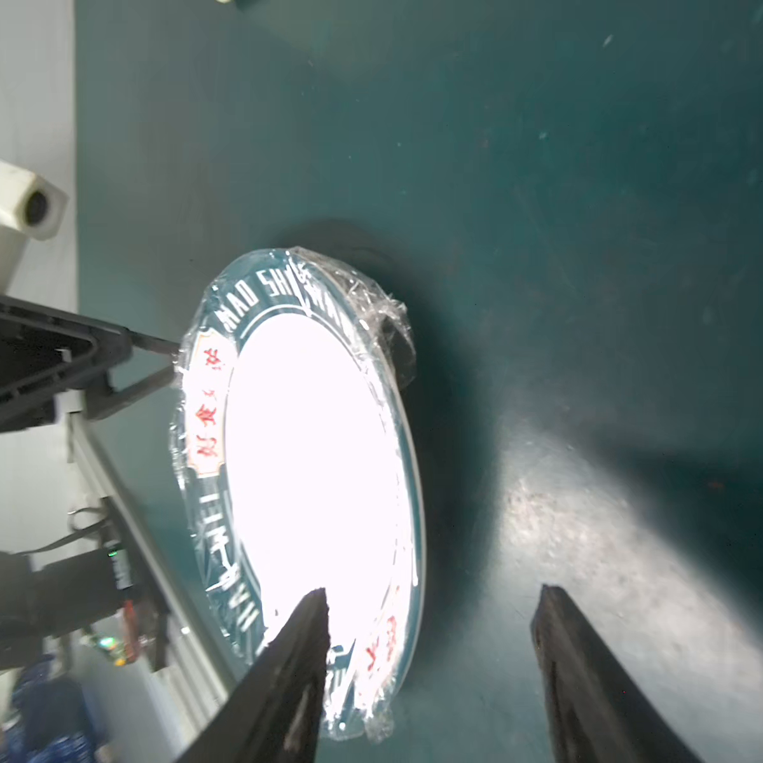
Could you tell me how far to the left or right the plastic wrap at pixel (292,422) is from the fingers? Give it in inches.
Left by 2.6in.
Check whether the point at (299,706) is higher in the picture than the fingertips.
No.
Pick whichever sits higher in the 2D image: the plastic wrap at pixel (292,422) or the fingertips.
The plastic wrap at pixel (292,422).
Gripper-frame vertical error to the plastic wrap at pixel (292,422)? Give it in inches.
Down by 1.0in.
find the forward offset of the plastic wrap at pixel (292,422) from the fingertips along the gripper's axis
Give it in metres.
0.121m.
